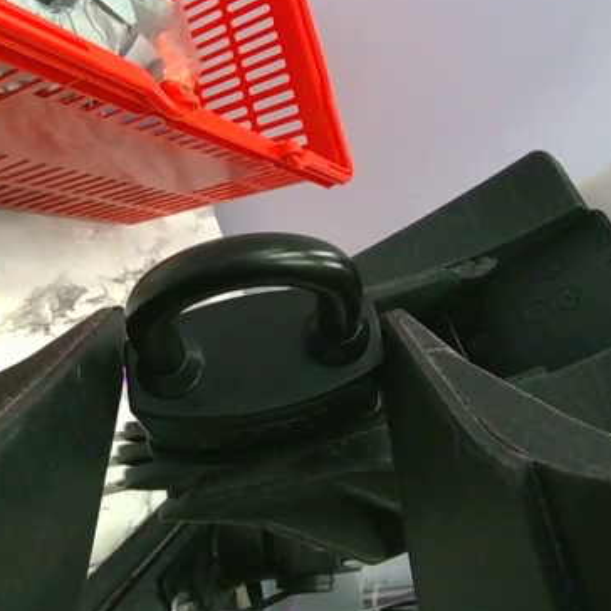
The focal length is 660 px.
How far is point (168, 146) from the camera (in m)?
0.445
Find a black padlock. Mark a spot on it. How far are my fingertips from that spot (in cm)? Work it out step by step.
Where the fingertips would meet: pixel (249, 321), depth ≈ 14.9 cm
Black padlock: pixel (237, 376), depth ≈ 12.9 cm
Forward = object depth - fingertip depth = 12.9 - 14.9 = -2.0 cm
Right of the fingertips ≈ -0.2 cm
Down from the fingertips ≈ 0.8 cm
Total distance = √(forward² + right² + down²) = √((-2.0)² + (-0.2)² + 0.8²) = 2.2 cm
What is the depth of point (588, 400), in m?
0.151
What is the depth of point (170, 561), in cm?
57.5
